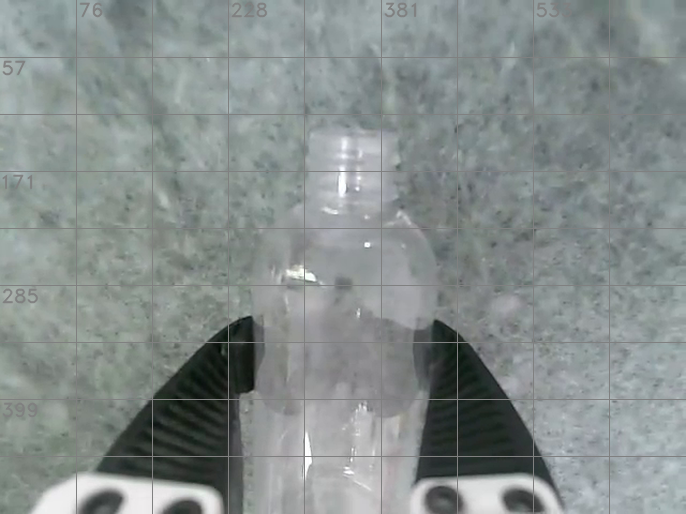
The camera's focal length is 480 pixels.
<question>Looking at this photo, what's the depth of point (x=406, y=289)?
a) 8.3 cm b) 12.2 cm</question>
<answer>b</answer>
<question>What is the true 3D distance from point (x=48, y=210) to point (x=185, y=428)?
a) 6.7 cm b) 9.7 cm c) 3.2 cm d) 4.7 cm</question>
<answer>a</answer>
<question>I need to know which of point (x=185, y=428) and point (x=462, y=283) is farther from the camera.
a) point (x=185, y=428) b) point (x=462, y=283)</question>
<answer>b</answer>
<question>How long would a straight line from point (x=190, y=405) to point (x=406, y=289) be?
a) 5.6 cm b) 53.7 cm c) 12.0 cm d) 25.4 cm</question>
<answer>a</answer>
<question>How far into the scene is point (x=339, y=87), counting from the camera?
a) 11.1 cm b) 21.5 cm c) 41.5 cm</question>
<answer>a</answer>
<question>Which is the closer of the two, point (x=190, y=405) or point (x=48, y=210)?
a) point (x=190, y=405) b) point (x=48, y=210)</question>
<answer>a</answer>
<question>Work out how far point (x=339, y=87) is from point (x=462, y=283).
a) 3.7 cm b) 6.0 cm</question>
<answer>b</answer>
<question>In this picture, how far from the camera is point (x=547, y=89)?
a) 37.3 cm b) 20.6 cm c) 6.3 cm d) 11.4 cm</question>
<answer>d</answer>
